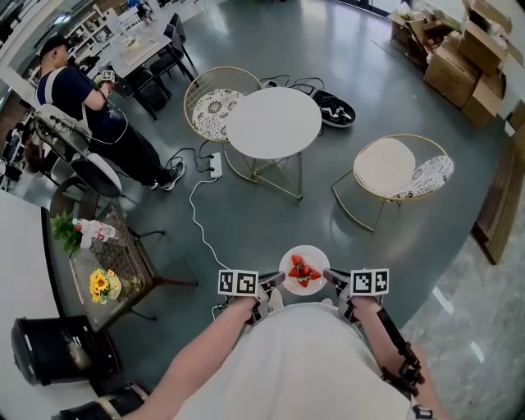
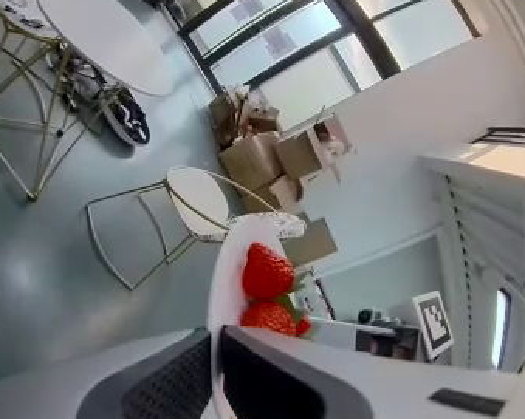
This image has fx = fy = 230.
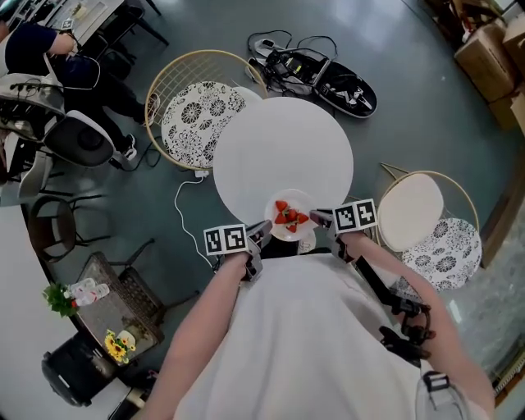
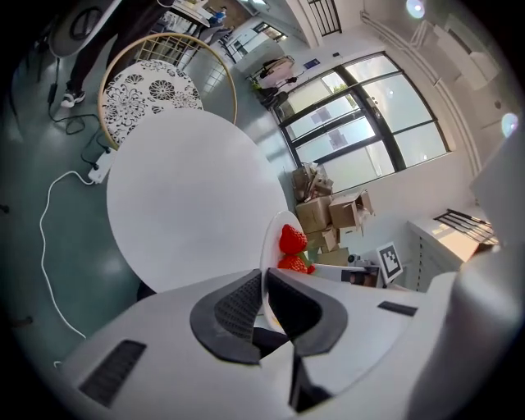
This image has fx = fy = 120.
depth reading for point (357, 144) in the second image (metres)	3.30
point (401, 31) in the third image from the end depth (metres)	2.98
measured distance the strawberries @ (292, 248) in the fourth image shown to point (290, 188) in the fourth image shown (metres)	2.57
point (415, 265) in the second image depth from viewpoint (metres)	3.56
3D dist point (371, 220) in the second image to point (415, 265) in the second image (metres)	1.10
